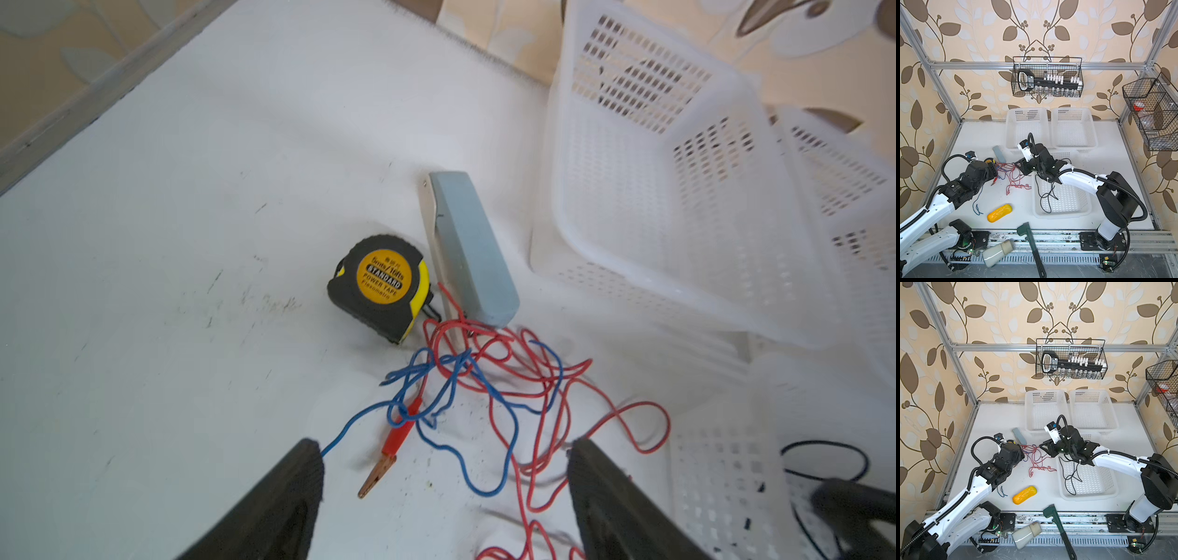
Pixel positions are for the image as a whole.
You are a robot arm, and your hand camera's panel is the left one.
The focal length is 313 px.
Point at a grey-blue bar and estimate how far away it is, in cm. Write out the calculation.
Position in the image: (470, 244)
Edge pixels: (433, 170), (492, 326)
Apparent span = √((492 − 433)² + (326 − 170)²) = 167 px
True span ≈ 13.8 cm
Distance from the camera = focal length × true span ÷ apparent span = 313 × 13.8 ÷ 167 = 25.9 cm
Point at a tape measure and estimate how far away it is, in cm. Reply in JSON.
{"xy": [383, 278], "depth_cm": 23.7}
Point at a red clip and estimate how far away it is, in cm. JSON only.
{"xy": [402, 433], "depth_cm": 22.5}
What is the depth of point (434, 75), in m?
0.391
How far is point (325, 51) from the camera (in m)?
0.357
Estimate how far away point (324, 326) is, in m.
0.246
